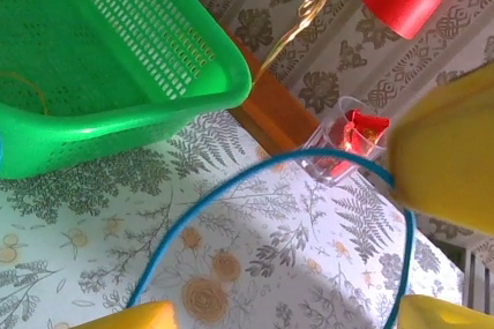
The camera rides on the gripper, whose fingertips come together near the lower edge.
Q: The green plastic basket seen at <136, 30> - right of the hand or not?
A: No
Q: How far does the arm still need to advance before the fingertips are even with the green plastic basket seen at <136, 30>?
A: Approx. 41.2 centimetres
